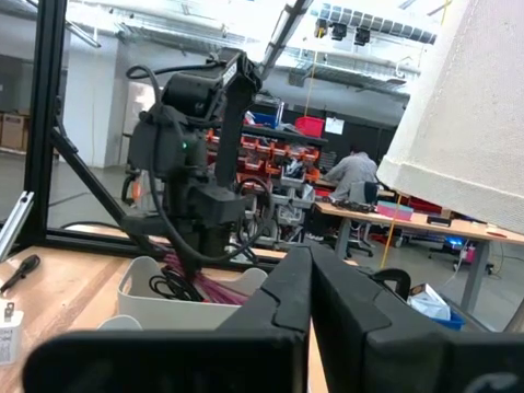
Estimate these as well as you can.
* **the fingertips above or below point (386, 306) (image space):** above
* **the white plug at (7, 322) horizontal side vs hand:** left
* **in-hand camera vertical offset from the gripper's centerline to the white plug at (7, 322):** down by 199 mm
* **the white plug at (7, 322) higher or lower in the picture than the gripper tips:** lower
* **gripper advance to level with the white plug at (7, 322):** 206 mm
